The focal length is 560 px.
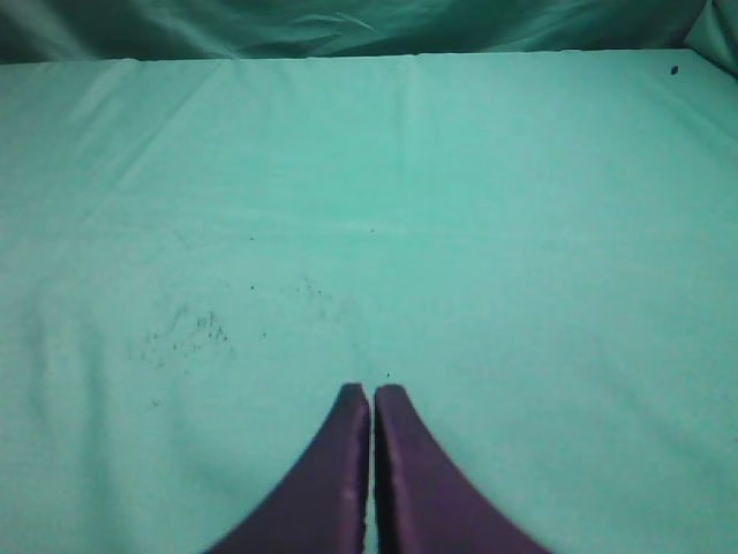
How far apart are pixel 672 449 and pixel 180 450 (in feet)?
0.725

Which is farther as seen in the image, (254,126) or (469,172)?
(254,126)

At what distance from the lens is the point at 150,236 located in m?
0.409

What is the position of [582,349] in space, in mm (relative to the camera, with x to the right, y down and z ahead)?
(109, 48, 293)

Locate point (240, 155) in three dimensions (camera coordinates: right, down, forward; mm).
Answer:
(-114, -88, 494)

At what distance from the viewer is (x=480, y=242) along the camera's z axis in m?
0.369

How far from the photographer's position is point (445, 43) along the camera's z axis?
0.642 metres

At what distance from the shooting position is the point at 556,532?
224 millimetres

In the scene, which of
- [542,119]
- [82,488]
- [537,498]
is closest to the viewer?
[537,498]

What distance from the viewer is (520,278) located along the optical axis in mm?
338

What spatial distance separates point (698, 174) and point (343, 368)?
293 millimetres

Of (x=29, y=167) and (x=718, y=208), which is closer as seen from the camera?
(x=718, y=208)

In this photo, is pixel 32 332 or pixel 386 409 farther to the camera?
pixel 32 332

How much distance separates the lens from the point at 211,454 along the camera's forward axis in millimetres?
265

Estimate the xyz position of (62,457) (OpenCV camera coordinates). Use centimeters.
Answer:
(-14.6, 9.5, 27.1)

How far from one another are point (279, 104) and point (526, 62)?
26.0 cm

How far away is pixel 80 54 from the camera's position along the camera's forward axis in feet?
2.508

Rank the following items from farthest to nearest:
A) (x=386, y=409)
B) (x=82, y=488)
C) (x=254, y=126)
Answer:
1. (x=254, y=126)
2. (x=82, y=488)
3. (x=386, y=409)

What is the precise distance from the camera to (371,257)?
36.7 centimetres

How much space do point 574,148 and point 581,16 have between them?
21.9 cm

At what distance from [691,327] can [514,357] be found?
0.309 ft

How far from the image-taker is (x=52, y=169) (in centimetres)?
50.2

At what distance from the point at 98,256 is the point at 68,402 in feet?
0.417
